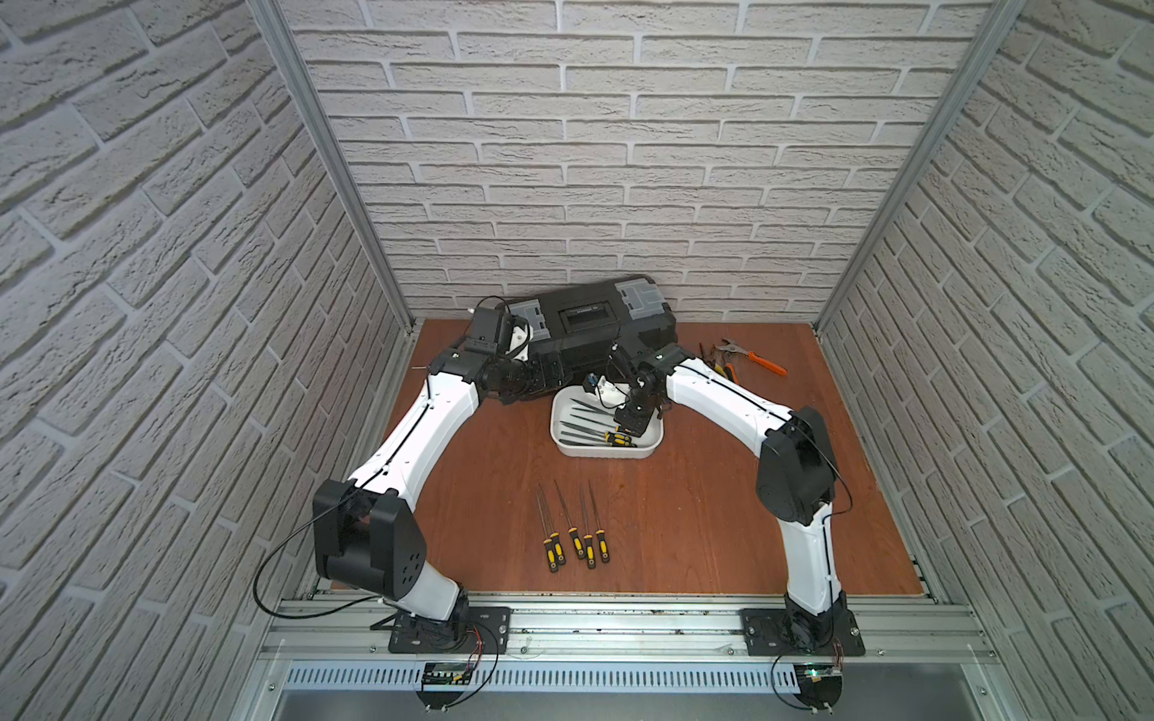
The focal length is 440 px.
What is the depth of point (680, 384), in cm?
64.5
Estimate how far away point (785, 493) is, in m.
0.527
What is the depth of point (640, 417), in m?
0.821
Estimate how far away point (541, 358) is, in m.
0.744
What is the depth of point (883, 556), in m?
0.846
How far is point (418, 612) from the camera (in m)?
0.576
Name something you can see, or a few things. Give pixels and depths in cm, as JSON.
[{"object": "file tool eleventh from left", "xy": [615, 441], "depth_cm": 97.0}, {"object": "orange handled pliers", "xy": [728, 348], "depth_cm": 116.6}]
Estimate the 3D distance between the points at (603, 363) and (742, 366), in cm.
39.0
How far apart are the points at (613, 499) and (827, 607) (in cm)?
41.6
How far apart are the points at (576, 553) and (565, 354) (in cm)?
39.8
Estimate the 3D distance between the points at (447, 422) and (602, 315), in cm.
55.8
